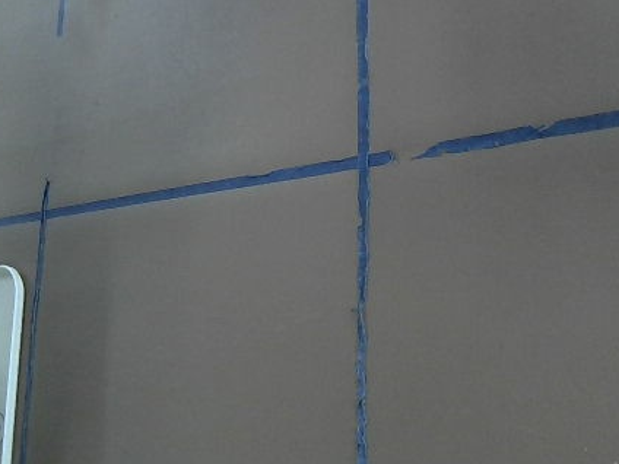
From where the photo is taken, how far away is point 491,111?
17.61 inches

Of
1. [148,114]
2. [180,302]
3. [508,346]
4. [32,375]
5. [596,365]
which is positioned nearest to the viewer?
[596,365]

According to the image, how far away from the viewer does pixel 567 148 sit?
41.4 cm

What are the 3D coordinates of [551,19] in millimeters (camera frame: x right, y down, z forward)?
(155, -136, 433)

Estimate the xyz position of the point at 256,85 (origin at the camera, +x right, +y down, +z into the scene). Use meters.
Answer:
(-0.045, -0.125, 0.575)

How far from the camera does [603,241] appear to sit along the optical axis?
15.53 inches

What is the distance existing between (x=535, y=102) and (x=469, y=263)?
0.11 meters

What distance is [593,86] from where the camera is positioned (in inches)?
16.18

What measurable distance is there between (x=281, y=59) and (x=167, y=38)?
15.2 centimetres

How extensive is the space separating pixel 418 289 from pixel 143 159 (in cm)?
31.8

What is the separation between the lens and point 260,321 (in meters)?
0.53

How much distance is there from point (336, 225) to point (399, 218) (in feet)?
0.17

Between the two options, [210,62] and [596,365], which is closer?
[596,365]

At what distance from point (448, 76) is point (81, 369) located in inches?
17.31

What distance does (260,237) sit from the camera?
0.55 metres

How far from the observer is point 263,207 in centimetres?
54.9

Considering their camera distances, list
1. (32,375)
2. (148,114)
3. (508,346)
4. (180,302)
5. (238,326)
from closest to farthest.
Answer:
(508,346) < (238,326) < (180,302) < (148,114) < (32,375)

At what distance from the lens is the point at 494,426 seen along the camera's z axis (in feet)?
1.36

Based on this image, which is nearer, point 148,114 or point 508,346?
point 508,346

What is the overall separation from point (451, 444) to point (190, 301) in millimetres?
257

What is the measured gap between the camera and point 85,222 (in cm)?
68.3

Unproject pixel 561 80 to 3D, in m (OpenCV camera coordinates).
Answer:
(0.158, -0.095, 0.423)

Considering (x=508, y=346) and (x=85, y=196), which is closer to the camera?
(x=508, y=346)
